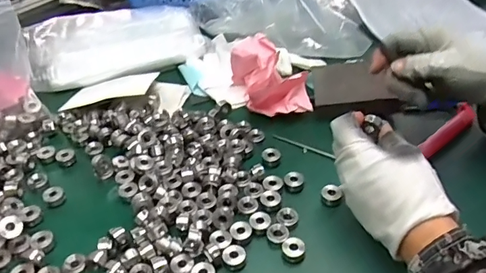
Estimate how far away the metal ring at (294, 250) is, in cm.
38.5
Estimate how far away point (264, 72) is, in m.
0.51
